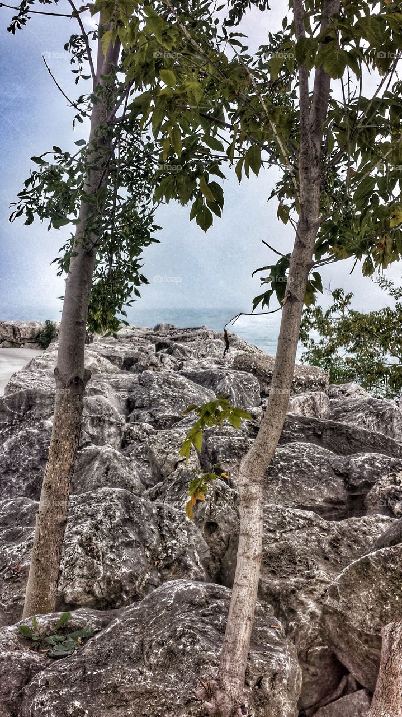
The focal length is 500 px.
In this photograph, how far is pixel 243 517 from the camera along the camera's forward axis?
3.23 meters

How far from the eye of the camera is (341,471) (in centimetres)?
755

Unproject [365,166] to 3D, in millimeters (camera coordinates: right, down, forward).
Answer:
(1076, -1257, 3301)

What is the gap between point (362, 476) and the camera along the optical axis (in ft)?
24.1

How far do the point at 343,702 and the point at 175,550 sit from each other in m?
2.28

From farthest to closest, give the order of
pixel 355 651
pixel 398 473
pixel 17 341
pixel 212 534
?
pixel 17 341 → pixel 398 473 → pixel 212 534 → pixel 355 651

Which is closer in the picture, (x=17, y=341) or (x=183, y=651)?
(x=183, y=651)

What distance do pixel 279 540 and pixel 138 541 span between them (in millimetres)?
1577

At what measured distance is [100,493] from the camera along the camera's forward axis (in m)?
6.06

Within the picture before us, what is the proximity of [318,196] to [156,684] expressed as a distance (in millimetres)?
3467

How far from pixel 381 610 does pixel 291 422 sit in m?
5.33

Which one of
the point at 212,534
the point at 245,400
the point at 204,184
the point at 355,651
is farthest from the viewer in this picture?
the point at 245,400

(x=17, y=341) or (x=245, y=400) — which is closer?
(x=245, y=400)

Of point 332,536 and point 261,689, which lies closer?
point 261,689

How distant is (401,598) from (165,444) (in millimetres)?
4826

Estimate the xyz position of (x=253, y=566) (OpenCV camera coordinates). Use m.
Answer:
(0.33, 1.30, 3.16)

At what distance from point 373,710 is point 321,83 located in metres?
4.16

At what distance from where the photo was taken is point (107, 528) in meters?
5.50

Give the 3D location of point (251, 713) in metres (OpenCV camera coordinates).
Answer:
(0.33, 2.30, 3.27)

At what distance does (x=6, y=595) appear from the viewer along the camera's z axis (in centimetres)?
529

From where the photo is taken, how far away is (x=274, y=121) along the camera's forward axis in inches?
137

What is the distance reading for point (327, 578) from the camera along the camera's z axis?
5.25 metres

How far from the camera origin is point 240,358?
47.8 ft
